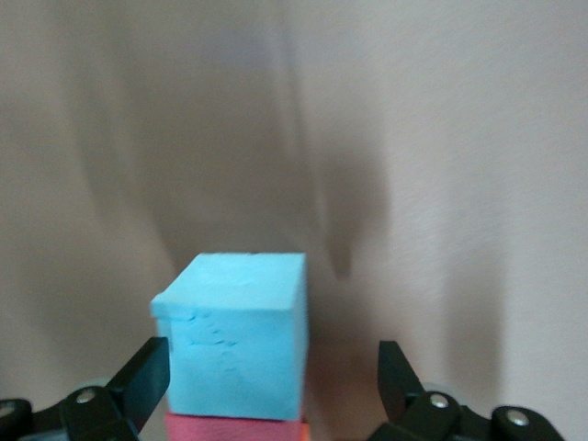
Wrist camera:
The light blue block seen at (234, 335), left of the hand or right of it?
left
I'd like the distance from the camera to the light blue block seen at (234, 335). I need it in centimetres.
around 14.7 cm
